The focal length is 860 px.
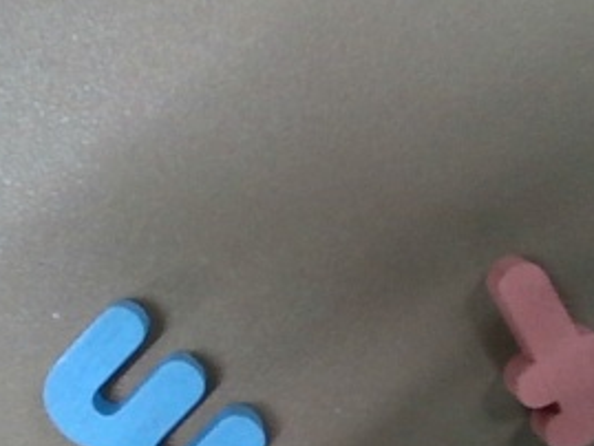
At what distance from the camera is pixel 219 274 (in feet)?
0.485

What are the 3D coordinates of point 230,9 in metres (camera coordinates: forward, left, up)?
(0.145, 0.011, 0.036)

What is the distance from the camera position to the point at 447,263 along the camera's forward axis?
0.151 m

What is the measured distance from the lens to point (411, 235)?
150 millimetres

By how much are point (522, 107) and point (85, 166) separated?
0.075 meters

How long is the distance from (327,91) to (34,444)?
0.081 m

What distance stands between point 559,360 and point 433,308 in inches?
0.87

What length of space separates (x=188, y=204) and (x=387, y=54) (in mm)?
42

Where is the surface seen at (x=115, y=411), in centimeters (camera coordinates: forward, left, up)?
(14.1, 3.1, -3.2)

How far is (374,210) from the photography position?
14.9 cm

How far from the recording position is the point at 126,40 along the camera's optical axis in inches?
5.68

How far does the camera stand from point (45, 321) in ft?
0.479

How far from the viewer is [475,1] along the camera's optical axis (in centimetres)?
14.9

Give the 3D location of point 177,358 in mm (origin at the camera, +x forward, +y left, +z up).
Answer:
(142, 20, -23)

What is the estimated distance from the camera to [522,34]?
5.89 inches

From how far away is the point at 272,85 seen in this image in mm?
147
